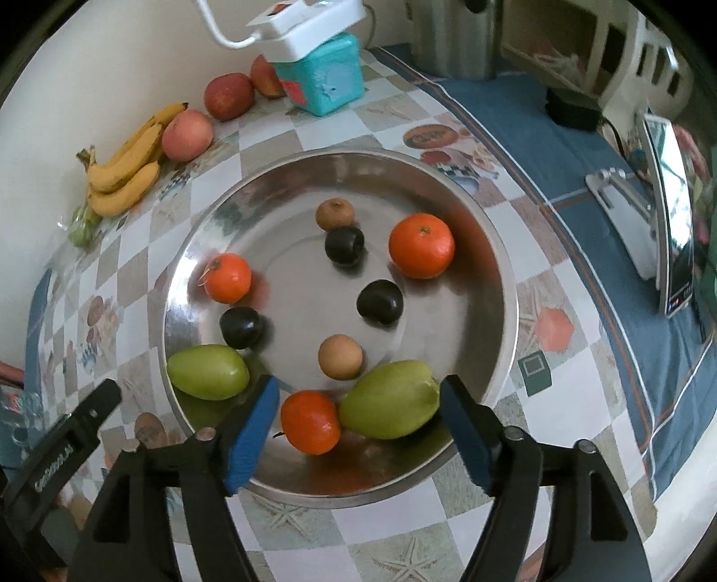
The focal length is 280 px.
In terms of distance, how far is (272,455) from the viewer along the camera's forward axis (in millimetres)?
147

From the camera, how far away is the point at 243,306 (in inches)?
6.92

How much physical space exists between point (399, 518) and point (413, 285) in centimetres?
15.1

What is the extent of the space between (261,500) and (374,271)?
7.07 inches

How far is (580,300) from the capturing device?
0.486ft

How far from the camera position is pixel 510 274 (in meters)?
0.132

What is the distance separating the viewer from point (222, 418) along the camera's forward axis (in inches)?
6.24

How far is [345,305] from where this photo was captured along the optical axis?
180 mm

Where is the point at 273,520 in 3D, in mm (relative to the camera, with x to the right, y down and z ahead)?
(-58, 147, 142)

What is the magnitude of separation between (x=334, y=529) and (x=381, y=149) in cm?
26.4

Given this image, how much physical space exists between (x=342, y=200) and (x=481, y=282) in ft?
0.346

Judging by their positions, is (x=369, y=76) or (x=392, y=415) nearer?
(x=392, y=415)

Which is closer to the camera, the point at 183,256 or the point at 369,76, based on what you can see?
the point at 183,256

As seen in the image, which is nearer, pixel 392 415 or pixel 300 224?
pixel 392 415

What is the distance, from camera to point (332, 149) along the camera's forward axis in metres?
0.184

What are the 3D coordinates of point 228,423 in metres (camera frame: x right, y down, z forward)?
(-0.042, 0.038, 0.078)

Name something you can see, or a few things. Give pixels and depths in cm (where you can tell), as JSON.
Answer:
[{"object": "teal box", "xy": [323, 85], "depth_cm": 21.1}, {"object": "steel bowl", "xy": [502, 278], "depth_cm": 13.3}, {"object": "orange", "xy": [309, 421], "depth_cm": 12.9}, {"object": "green mango", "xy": [390, 399], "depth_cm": 12.6}, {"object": "stand", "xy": [626, 230]}]

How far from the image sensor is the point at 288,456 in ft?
0.481
